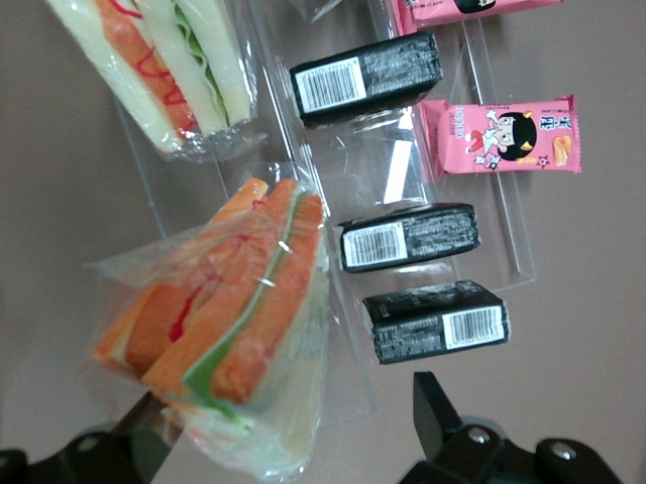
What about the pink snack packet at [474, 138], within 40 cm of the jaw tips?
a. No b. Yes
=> b
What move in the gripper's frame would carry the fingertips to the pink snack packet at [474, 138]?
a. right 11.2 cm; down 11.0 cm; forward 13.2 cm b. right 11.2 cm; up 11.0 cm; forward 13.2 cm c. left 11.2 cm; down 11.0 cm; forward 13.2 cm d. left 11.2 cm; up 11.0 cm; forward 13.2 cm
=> b
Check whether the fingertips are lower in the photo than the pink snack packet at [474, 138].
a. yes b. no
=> a
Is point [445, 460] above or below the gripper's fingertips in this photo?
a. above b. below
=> b
